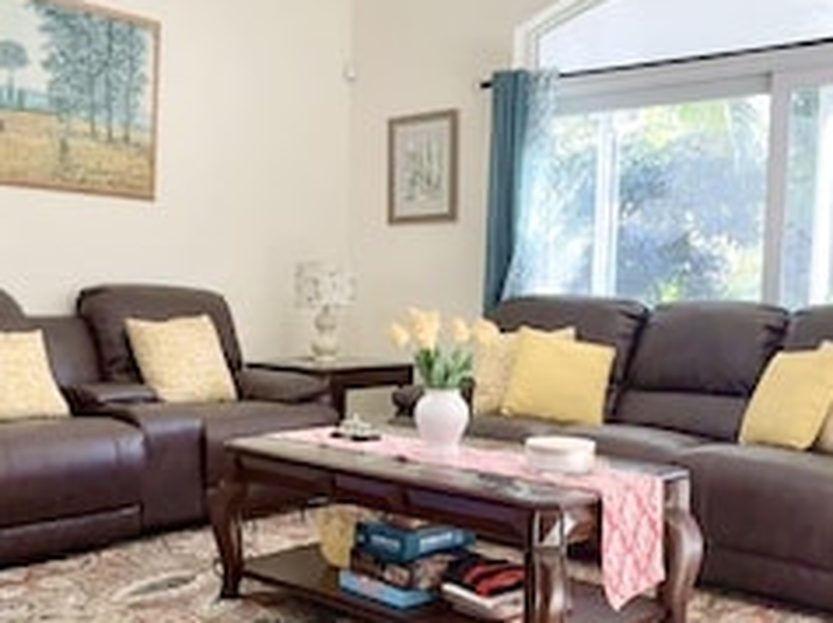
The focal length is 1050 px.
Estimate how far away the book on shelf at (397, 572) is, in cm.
292.2
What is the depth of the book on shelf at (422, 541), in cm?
298.6
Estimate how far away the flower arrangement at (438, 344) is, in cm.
318.4
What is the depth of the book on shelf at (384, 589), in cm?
290.2
